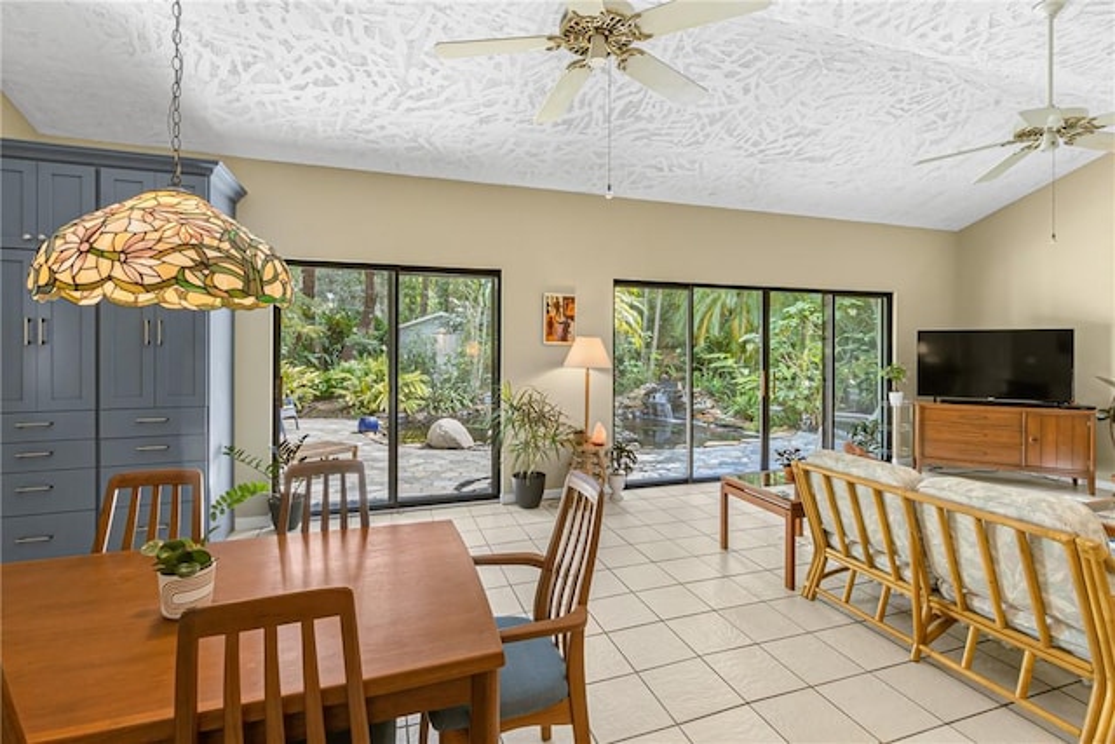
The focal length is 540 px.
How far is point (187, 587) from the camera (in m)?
1.43
